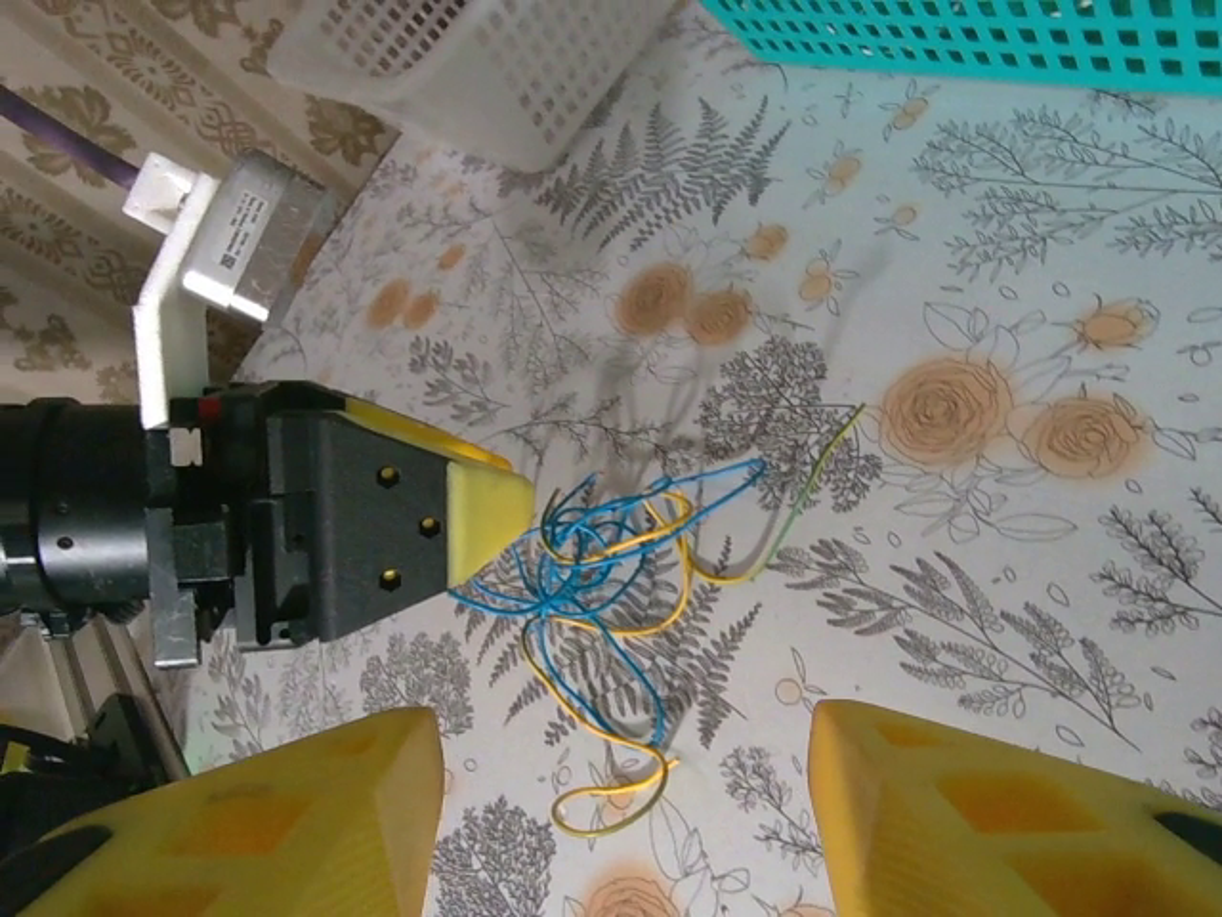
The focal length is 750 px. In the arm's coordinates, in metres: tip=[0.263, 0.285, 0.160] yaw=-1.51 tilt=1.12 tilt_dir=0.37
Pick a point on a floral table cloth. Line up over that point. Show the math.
Floral table cloth: at (760, 249)
Going straight down, the gripper lands at: (919, 845)
Offset right in the picture ≈ -0.011 m
Offset up in the picture ≈ 0.230 m
Picture right, in the arm's axes = (cos(yaw), sin(yaw)) = (cos(-1.51), sin(-1.51)) = (0.061, -0.998)
Picture up, in the arm's axes = (-sin(yaw), cos(yaw)) = (0.998, 0.061)
Move = offset right · picture right + offset up · picture up = -0.011 · (0.061, -0.998) + 0.230 · (0.998, 0.061) = (0.229, 0.025) m
New position = tip + move = (0.263, 0.285) + (0.229, 0.025) = (0.492, 0.310) m
Distance to move = √(0.229² + 0.025²) = 0.230 m
Lined up already (within 0.02 m)? 0.230 ≥ 0.02, so no
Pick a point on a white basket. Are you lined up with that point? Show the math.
White basket: at (503, 77)
Going straight down, the gripper lands at: (919, 845)
Offset right in the picture ≈ -0.103 m
Offset up in the picture ≈ 0.348 m
Picture right, in the arm's axes = (cos(yaw), sin(yaw)) = (cos(-1.51), sin(-1.51)) = (0.061, -0.998)
Picture up, in the arm's axes = (-sin(yaw), cos(yaw)) = (0.998, 0.061)
Move = offset right · picture right + offset up · picture up = -0.103 · (0.061, -0.998) + 0.348 · (0.998, 0.061) = (0.341, 0.124) m
New position = tip + move = (0.263, 0.285) + (0.341, 0.124) = (0.604, 0.409) m
Distance to move = √(0.341² + 0.124²) = 0.363 m
Lined up (within 0.02 m)? 0.363 ≥ 0.02, so no
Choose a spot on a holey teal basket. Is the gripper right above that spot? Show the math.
Holey teal basket: at (1138, 46)
Going straight down, the gripper lands at: (919, 845)
Offset right in the picture ≈ 0.126 m
Offset up in the picture ≈ 0.209 m
Picture right, in the arm's axes = (cos(yaw), sin(yaw)) = (cos(-1.51), sin(-1.51)) = (0.061, -0.998)
Picture up, in the arm's axes = (-sin(yaw), cos(yaw)) = (0.998, 0.061)
Move = offset right · picture right + offset up · picture up = 0.126 · (0.061, -0.998) + 0.209 · (0.998, 0.061) = (0.216, -0.113) m
New position = tip + move = (0.263, 0.285) + (0.216, -0.113) = (0.479, 0.172) m
Distance to move = √(0.216² + (-0.113)²) = 0.244 m
Lined up (within 0.02 m)? 0.244 ≥ 0.02, so no
